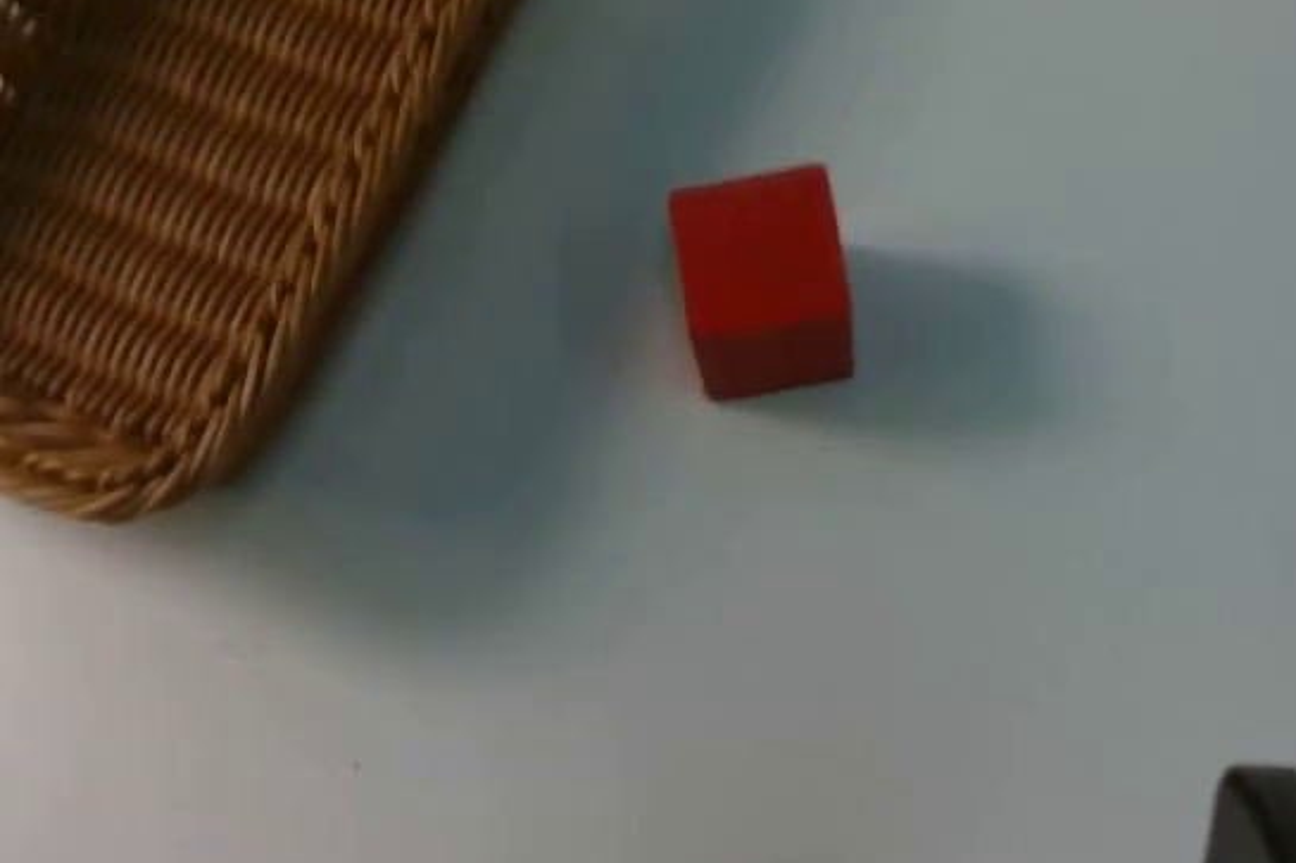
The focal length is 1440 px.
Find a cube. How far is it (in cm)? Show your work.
Position in the image: (762, 279)
Edges: (744, 177), (783, 392)
Apparent size = sqrt((783 - 744)^2 + (392 - 177)^2) = 219 px
Physical size: about 6.9 cm
Depth = focal length * physical size / apparent size = 1440 * 6.9 / 219 = 45.4 cm
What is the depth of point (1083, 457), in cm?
44.7
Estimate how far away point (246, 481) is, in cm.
46.6
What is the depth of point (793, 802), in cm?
42.0
